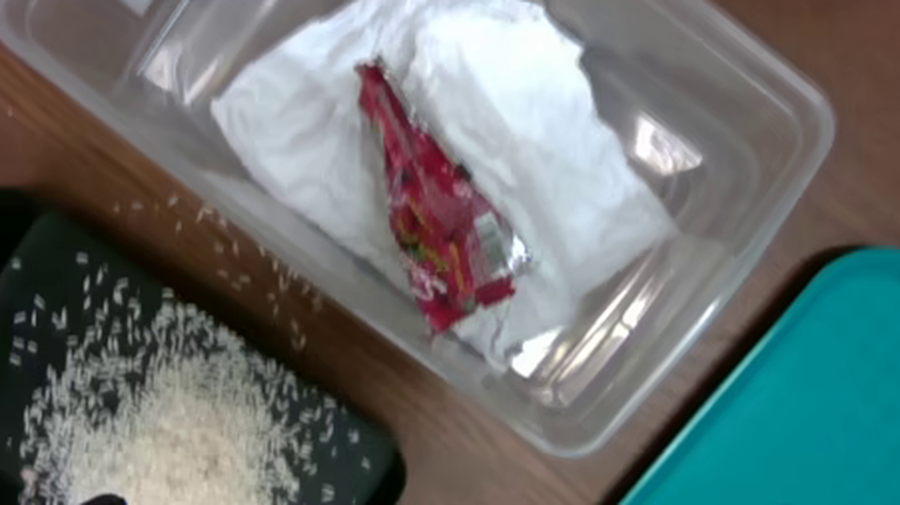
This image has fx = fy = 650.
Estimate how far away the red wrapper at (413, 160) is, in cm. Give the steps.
Physical size: about 12.9 cm
Opposite edges: (365, 64), (486, 305)
Size in pixels = sqrt((486 - 365)^2 + (305 - 64)^2) = 270 px
Depth = focal length * physical size / size in pixels = 650 * 12.9 / 270 = 31.1 cm
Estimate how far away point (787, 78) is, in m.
0.263
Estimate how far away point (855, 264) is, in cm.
35.7
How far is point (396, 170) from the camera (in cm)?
31.4
